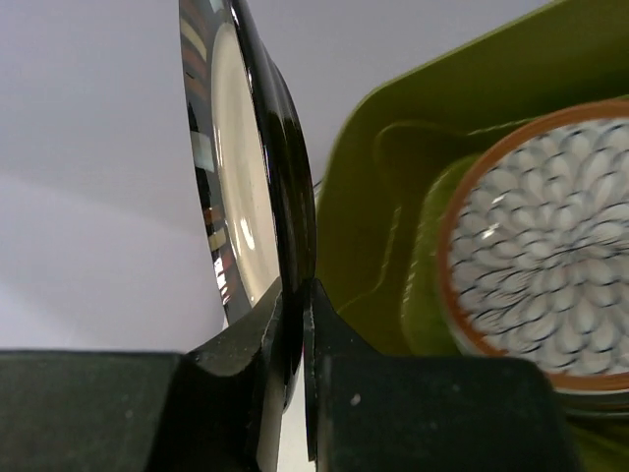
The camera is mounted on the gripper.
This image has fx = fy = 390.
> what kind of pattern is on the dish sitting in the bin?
overlapping petal shapes, like a flower
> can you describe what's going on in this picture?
a gripper with dark fingers is pinching a round, shiny dish that's turned nearly edge-on to the camera. on the right there's a bin with another round dish in it, and the background to the left is plain and pale.
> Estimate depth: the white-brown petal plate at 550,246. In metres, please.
0.260
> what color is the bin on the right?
the bin is olive green.
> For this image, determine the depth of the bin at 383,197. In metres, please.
0.457
